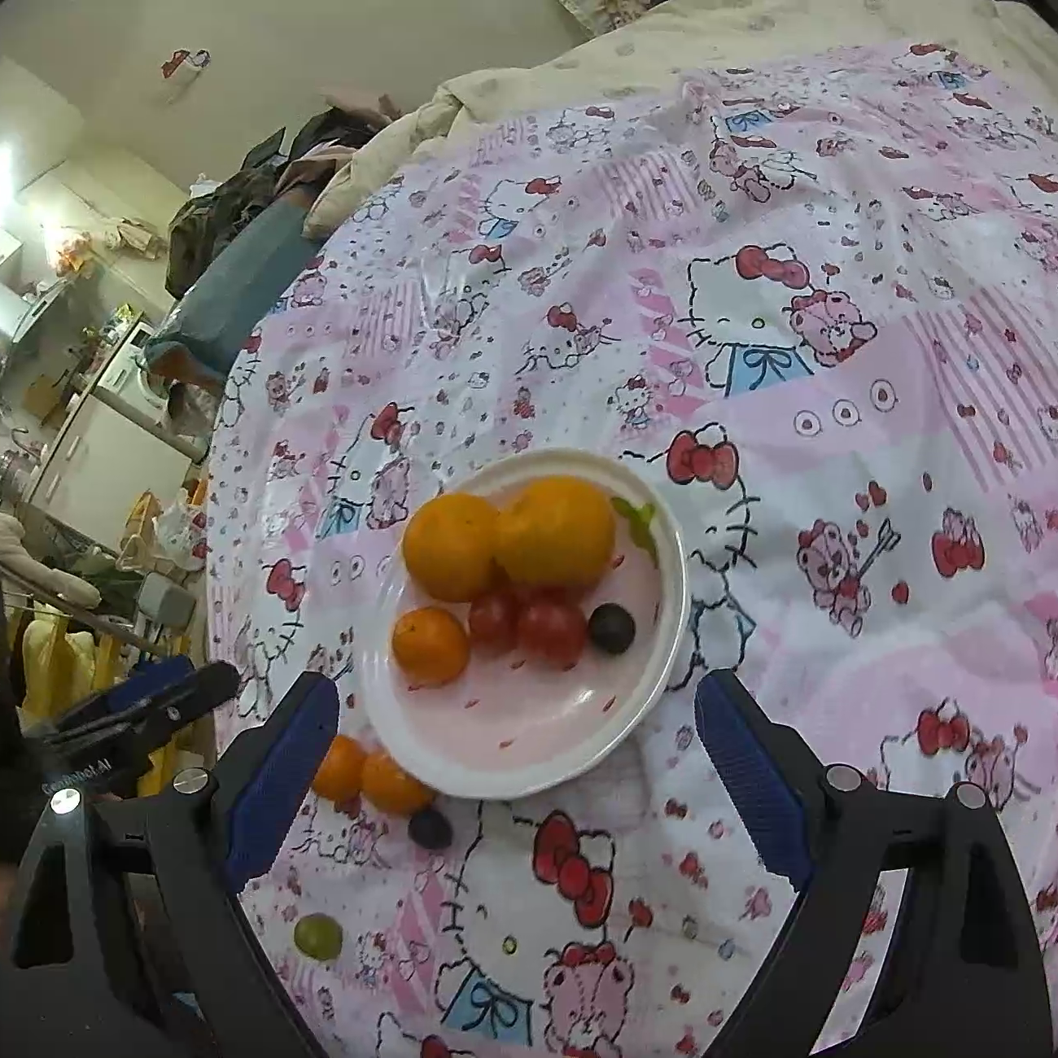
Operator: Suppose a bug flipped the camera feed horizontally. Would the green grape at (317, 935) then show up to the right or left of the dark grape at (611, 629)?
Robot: Right.
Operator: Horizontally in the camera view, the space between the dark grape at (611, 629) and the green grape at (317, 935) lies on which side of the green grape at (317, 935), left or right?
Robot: Right.
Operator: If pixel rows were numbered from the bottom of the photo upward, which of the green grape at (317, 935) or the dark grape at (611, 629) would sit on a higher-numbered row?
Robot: The dark grape.
